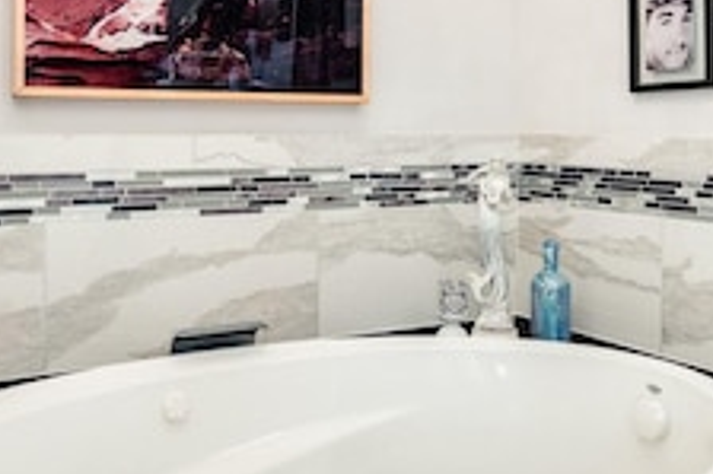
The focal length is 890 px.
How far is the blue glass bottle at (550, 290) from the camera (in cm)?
202.9
